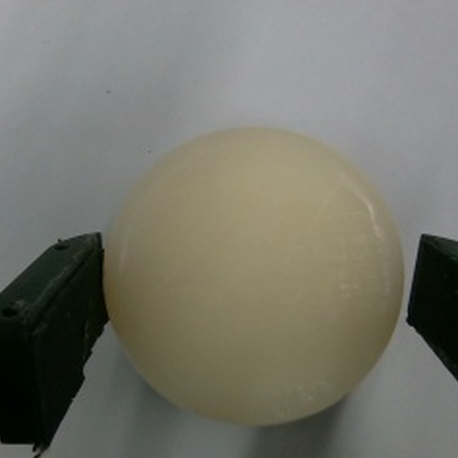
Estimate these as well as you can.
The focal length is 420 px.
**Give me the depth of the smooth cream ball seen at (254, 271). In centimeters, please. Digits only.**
8.9

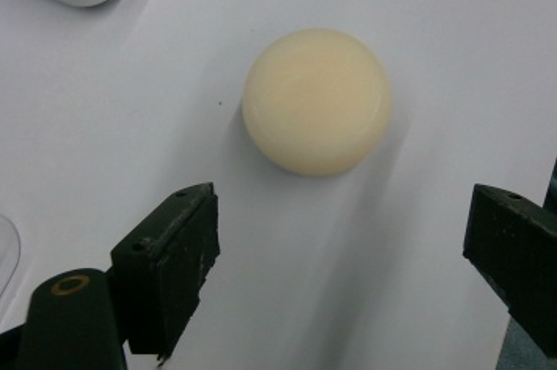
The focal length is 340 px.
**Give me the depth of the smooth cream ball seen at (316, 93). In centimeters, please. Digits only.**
14.7

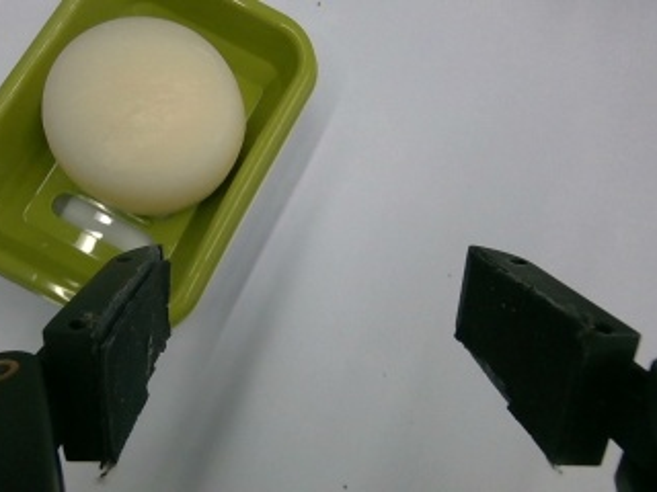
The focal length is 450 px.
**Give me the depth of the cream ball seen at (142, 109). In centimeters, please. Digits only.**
14.1

